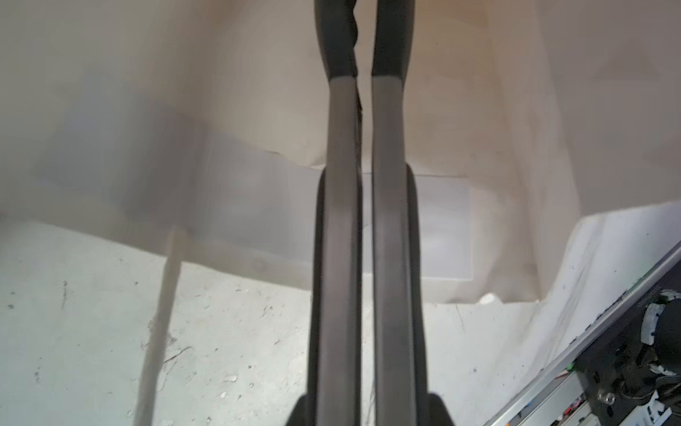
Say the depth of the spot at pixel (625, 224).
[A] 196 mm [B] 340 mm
[B]
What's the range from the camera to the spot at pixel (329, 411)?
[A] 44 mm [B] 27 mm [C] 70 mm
[C]
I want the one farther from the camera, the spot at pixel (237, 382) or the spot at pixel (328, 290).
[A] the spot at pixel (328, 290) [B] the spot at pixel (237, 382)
[B]
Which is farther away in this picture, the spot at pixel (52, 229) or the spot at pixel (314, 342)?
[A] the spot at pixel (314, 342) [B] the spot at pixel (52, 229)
[B]
